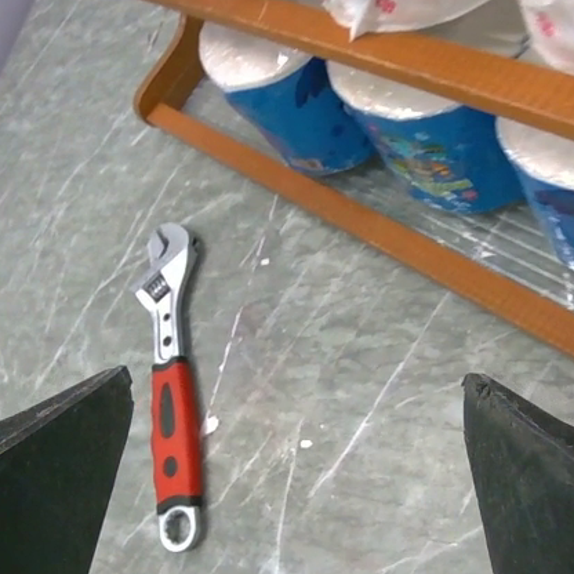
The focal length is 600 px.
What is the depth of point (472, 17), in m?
0.249
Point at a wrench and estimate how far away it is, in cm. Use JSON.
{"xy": [173, 244], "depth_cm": 48.3}
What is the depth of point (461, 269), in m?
0.349
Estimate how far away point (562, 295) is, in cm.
33.8
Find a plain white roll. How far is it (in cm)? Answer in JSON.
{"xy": [489, 31], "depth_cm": 24.9}
